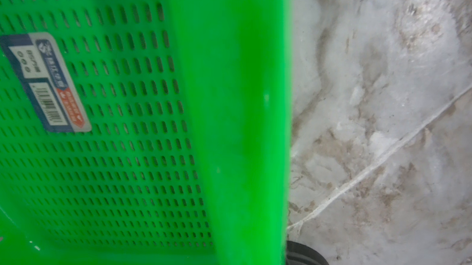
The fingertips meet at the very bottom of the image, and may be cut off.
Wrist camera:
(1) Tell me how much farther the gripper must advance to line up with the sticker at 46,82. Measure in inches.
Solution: That'd be 2in.
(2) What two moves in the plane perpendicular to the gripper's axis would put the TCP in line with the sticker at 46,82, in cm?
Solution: Go 12cm left and 7cm up.
